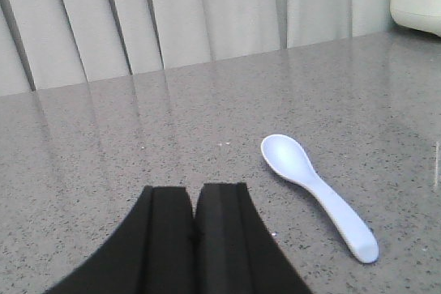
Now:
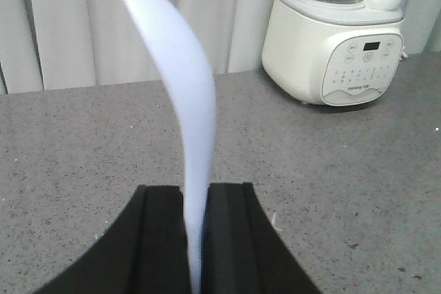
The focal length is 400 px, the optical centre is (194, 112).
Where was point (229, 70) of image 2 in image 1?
[354, 34]
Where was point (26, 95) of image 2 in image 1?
[148, 74]
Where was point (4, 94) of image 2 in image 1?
[129, 75]
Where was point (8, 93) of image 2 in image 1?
[132, 74]
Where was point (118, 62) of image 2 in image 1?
[232, 37]
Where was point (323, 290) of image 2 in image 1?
out of view
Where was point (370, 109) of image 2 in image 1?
out of view
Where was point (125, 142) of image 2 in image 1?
[245, 90]
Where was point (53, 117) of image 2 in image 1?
[172, 83]
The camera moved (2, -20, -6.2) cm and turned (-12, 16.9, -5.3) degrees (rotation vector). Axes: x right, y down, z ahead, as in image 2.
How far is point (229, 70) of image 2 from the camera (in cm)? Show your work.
In image 1: (354, 34)
Lens distortion: small
Without the rotation = (354, 34) rotated by (12, -16.9, 5.3) degrees = (244, -39)
Parallax in y = -39 − 70 = -109 px
Pixels from centre = -39 − 112 = -151 px
Depth = (focal length × move down − pixels from centre × move ahead) ÷ parallax = (400 × (-20) − (-151) × (-6.2)) ÷ (-109) = (-8000 − 936.2) ÷ (-109) = -8936.2 ÷ (-109) = 82.0 cm
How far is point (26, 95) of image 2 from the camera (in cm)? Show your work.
In image 1: (148, 74)
Lens distortion: small
Without the rotation = (148, 74) rotated by (12, -16.9, 5.3) degrees = (23, -32)
Parallax in y = -32 − 95 = -127 px
Pixels from centre = -32 − 112 = -144 px
Depth = (focal length × move down − pixels from centre × move ahead) ÷ parallax = (400 × (-20) − (-144) × (-6.2)) ÷ (-127) = (-8000 − 892.8) ÷ (-127) = -8892.8 ÷ (-127) = 70.0 cm
